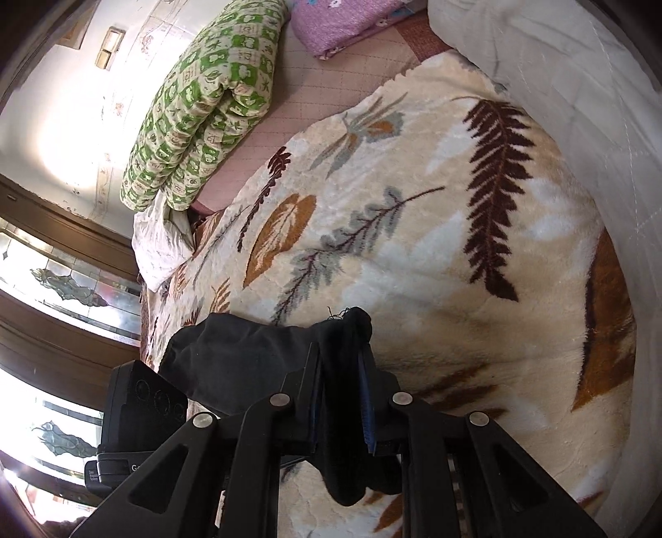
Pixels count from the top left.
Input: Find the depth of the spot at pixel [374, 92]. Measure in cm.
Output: about 31.9 cm
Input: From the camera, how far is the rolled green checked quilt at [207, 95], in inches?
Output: about 9.8 in
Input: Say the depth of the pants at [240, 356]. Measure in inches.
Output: about 11.0 in
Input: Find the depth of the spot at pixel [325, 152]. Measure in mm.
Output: about 344 mm
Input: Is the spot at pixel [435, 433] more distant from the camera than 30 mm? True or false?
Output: true
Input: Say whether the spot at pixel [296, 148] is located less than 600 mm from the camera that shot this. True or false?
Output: true
